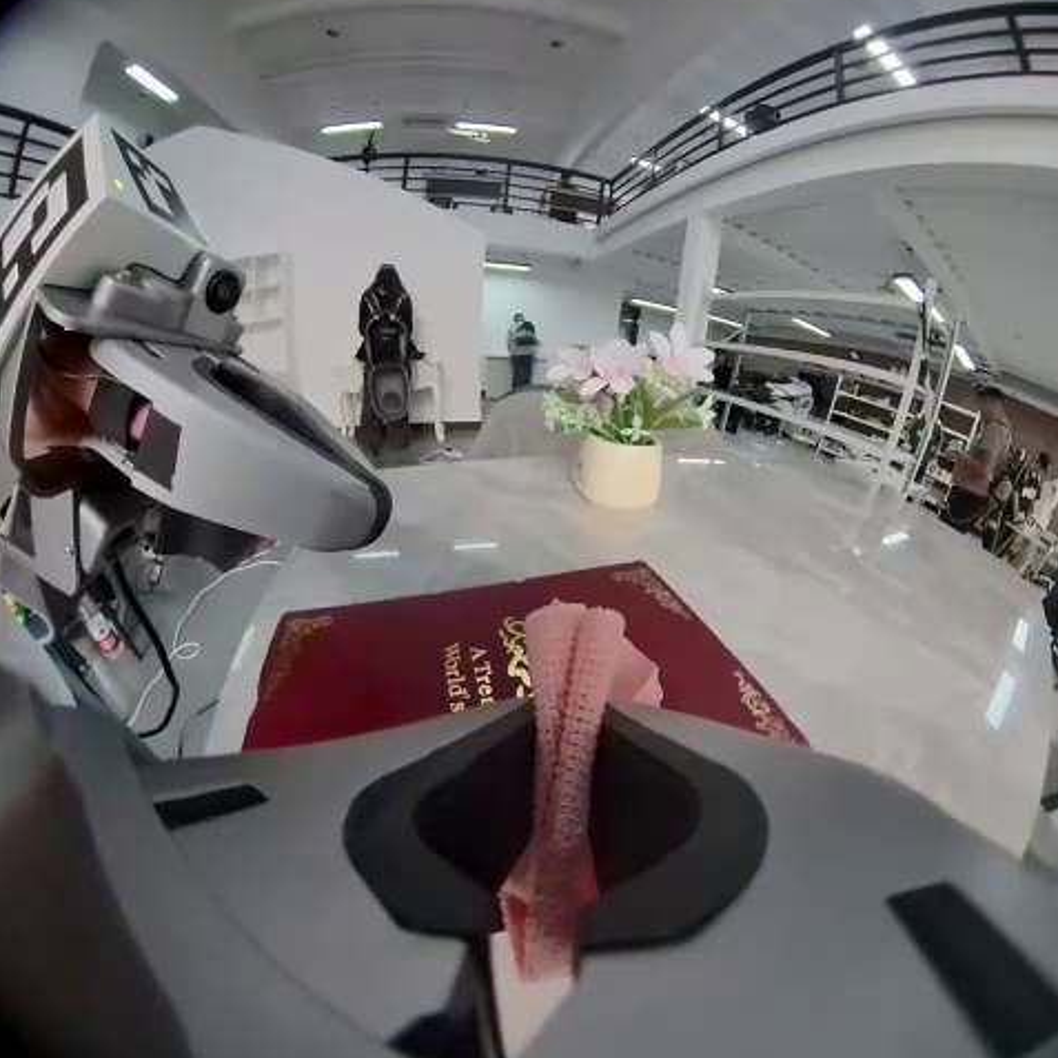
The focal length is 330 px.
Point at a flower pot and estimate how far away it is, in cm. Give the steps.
Location: (613, 473)
Edge pixels: (576, 467), (659, 479)
Apparent size = sqrt((659 - 576)^2 + (479 - 467)^2) = 84 px
True size ≈ 10.1 cm
Depth = focal length * true size / apparent size = 330 * 10.1 / 84 = 39.7 cm
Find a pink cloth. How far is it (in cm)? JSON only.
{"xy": [584, 662], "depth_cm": 9.0}
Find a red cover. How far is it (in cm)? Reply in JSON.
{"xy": [347, 670], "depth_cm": 12.6}
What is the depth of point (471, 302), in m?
2.823
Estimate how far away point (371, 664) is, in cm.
13.2
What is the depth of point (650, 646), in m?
0.158
